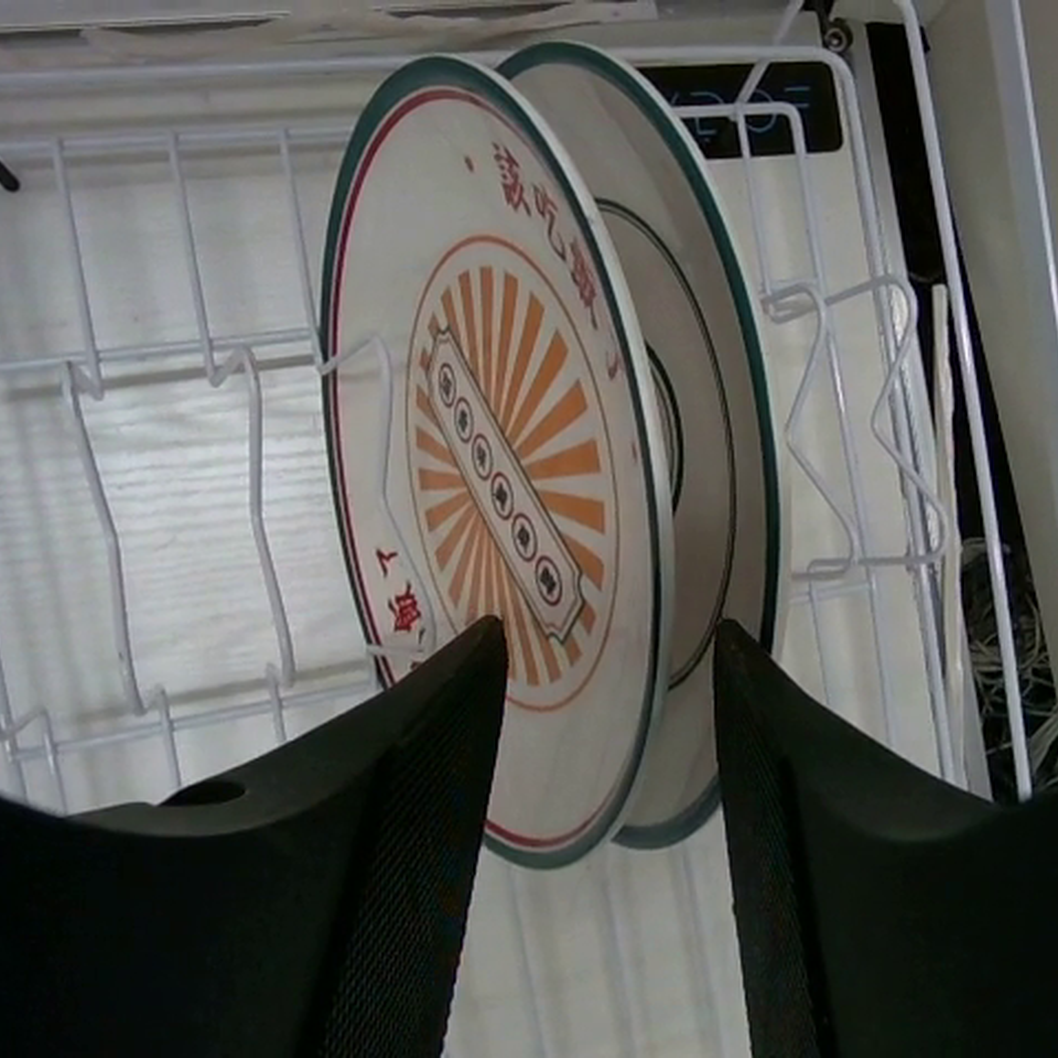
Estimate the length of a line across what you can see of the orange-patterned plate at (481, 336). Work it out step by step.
True size ≈ 16.5 cm
Edge pixels: (437, 58), (558, 863)
Apparent size = √((558 − 437)² + (863 − 58)²) = 814 px
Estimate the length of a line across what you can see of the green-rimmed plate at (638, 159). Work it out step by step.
True size ≈ 13.0 cm
Edge pixels: (609, 56), (716, 771)
Apparent size = √((716 − 609)² + (771 − 56)²) = 723 px
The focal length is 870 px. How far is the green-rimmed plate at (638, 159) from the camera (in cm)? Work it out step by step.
Distance from the camera = focal length × true size / apparent size = 870 × 13.0 / 723 = 15.6 cm
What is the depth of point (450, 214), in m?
0.20
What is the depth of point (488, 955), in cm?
30.3
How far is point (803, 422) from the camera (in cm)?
32.8
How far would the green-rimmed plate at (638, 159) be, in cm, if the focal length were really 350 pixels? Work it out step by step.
Distance from the camera = focal length × true size / apparent size = 350 × 13.0 / 723 = 6.3 cm
